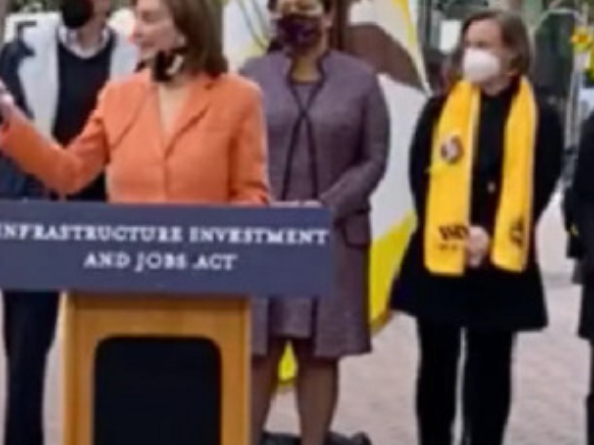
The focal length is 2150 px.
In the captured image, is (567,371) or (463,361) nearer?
(463,361)

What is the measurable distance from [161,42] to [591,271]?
2227 mm

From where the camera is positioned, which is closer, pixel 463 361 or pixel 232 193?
pixel 232 193

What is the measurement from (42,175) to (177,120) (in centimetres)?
48

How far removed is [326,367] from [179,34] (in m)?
1.81

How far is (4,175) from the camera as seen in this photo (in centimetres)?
816

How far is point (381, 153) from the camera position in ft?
26.4

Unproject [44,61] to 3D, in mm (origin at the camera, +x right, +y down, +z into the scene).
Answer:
(-952, -605, 8060)

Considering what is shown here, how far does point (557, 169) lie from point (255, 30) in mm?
1498

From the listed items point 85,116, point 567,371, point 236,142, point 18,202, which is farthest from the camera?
point 567,371

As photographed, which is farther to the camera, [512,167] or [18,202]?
[512,167]

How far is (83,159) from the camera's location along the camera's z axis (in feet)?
22.2

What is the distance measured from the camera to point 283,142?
8000mm

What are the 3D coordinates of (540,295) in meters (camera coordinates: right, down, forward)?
(0.92, 0.28, 8.24)

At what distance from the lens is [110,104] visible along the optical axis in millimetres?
6843

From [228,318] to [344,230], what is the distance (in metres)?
2.12

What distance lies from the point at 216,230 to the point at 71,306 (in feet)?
1.58

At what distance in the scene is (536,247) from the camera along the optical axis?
8413 millimetres

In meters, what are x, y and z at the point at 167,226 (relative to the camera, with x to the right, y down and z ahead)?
(-0.35, 0.01, 5.75)

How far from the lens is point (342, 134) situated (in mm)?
7988

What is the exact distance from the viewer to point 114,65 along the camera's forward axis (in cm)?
809

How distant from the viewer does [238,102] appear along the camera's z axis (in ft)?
22.5

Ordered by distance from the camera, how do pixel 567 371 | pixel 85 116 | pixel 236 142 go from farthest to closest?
pixel 567 371, pixel 85 116, pixel 236 142
